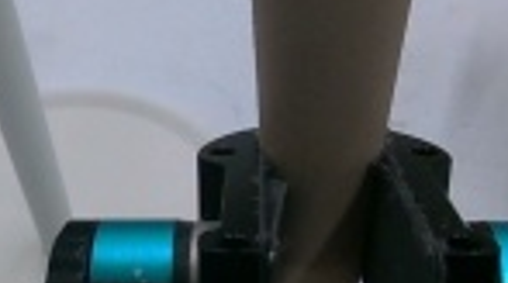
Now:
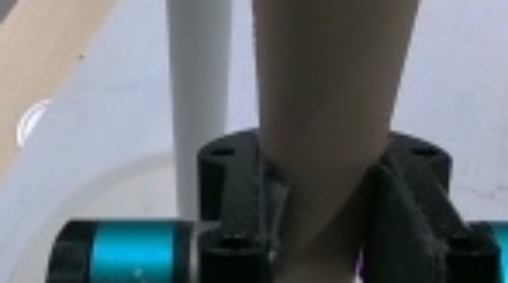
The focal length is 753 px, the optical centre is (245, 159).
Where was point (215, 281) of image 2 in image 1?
on the gripper
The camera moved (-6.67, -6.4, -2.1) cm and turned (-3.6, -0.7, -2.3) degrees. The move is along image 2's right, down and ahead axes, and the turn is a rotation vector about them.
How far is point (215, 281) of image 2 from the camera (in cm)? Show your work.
Match in image 1: it moves with the camera, so can't triangulate
Depth by eye: about 7.7 cm
